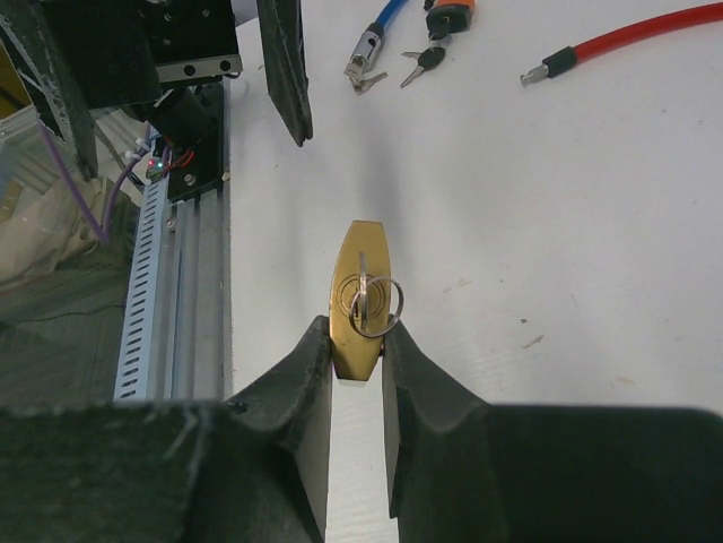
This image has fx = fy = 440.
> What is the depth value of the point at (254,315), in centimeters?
38.7 cm
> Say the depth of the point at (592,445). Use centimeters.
3.3 cm
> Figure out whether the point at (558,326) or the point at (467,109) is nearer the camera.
the point at (558,326)
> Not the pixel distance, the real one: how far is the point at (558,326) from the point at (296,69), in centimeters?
22.7 cm
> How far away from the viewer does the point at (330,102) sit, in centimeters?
49.8 cm
